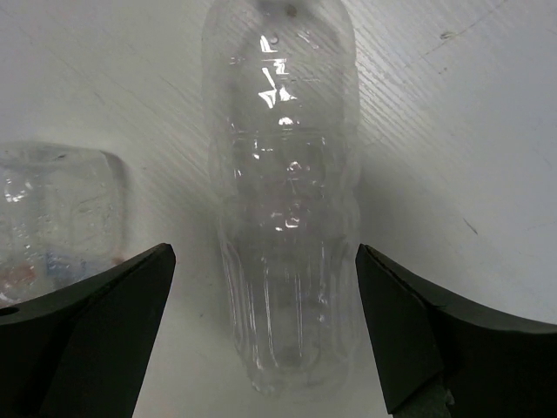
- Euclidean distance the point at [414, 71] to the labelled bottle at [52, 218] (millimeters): 223
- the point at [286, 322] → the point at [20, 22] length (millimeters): 222
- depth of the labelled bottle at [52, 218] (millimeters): 210
